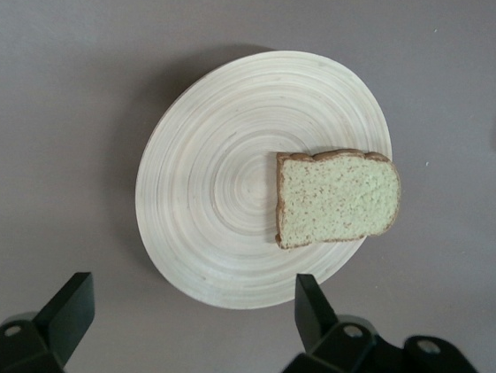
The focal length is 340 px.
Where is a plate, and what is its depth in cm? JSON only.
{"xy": [206, 178], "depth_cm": 38.1}
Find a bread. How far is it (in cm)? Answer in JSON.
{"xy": [339, 195], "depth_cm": 40.4}
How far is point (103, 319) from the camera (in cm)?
41.5
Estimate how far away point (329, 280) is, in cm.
50.9
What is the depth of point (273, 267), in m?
0.436
